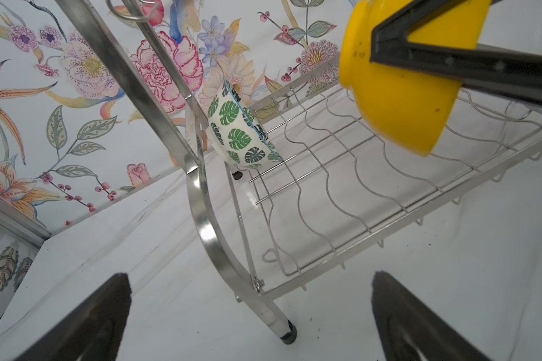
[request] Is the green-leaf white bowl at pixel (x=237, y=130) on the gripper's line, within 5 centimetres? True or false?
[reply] true
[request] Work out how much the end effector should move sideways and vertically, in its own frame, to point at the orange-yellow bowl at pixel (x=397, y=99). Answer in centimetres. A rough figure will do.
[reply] right 7 centimetres, up 5 centimetres
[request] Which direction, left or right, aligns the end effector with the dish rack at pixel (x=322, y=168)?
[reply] right
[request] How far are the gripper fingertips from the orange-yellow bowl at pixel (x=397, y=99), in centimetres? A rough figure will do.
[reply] 11 centimetres
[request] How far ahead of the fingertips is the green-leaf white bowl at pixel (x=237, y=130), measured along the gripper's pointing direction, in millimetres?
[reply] 182 millimetres
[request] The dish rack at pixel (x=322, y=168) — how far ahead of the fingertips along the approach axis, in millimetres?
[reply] 242 millimetres
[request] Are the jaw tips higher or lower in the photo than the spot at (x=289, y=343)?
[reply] higher
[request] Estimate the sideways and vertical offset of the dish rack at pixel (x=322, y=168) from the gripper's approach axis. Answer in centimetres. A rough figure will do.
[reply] right 10 centimetres, down 10 centimetres
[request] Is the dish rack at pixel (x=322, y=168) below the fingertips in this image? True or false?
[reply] false
